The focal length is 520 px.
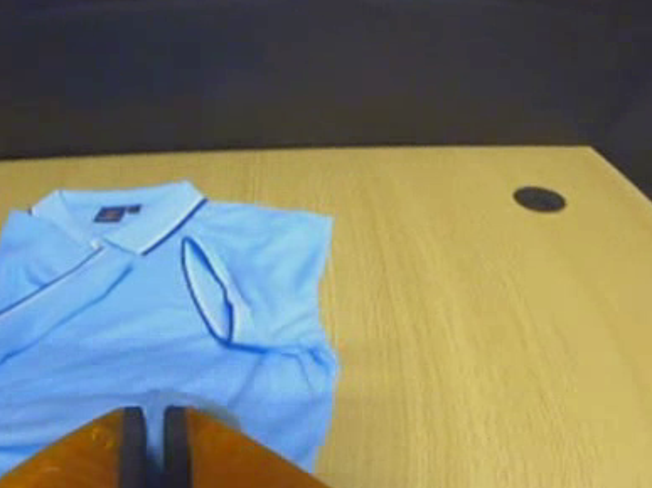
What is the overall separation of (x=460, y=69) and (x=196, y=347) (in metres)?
0.443

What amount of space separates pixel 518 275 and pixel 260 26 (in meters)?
0.366

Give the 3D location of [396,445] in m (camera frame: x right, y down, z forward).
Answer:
(0.055, 0.139, 0.294)

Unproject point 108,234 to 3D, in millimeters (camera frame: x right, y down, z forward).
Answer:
(-203, -10, 449)

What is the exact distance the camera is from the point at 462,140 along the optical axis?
0.634 m

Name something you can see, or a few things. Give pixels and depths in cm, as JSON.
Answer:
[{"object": "shirt", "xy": [96, 325], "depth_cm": 35.5}, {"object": "table", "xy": [551, 376], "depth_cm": 33.8}]

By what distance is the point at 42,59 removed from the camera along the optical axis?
1.493 ft

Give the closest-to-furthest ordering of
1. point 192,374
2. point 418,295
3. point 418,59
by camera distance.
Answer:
point 192,374, point 418,295, point 418,59

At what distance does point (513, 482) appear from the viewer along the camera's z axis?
26.5 centimetres

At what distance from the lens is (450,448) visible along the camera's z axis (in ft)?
0.955

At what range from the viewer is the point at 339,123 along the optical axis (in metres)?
0.592

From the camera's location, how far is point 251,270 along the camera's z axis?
425mm

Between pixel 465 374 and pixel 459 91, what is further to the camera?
pixel 459 91

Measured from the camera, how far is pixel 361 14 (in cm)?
47.1

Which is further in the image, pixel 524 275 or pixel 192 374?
pixel 524 275

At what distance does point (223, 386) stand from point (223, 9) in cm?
39.0

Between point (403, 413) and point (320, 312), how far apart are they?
0.119 meters

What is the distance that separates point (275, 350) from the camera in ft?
1.156
